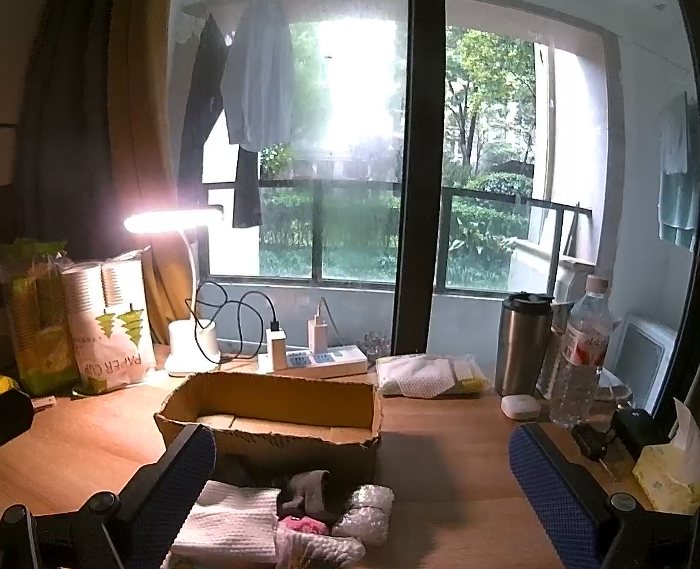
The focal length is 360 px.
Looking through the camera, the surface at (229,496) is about 31 centimeters away.
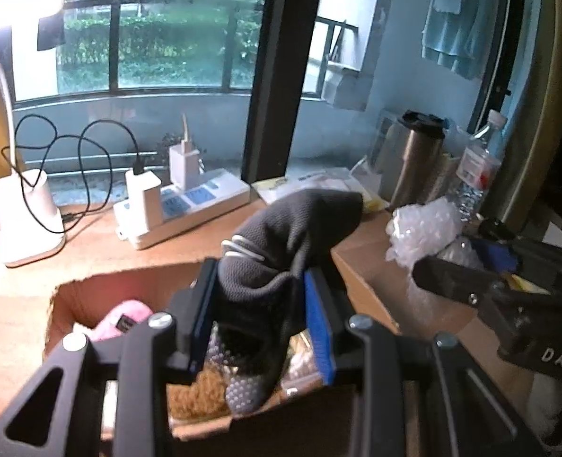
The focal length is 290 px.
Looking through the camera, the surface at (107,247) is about 31 centimeters away.
